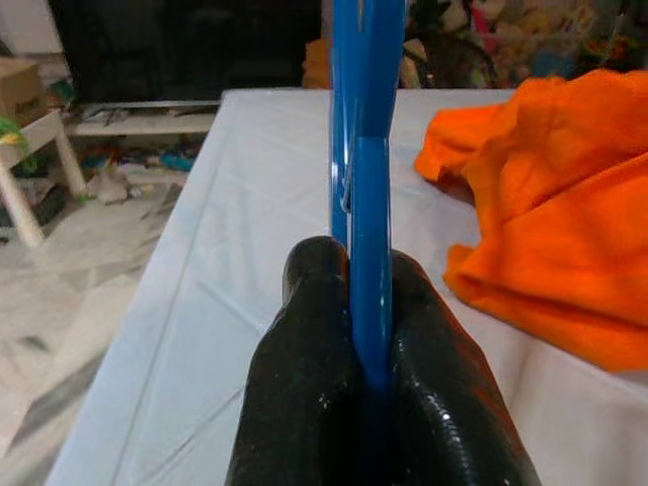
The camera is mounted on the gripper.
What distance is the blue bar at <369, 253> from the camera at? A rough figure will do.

0.07 m, roughly.

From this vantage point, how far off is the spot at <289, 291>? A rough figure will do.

The camera is 0.08 m from the spot at <289, 291>.

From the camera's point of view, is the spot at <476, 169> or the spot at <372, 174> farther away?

That's the spot at <476, 169>.

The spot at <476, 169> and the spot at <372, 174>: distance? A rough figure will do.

0.27 m

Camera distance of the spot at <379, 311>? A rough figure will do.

The camera is 0.06 m from the spot at <379, 311>.

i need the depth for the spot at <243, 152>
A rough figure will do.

The camera is 0.50 m from the spot at <243, 152>.

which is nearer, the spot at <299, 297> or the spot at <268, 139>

Looks like the spot at <299, 297>.

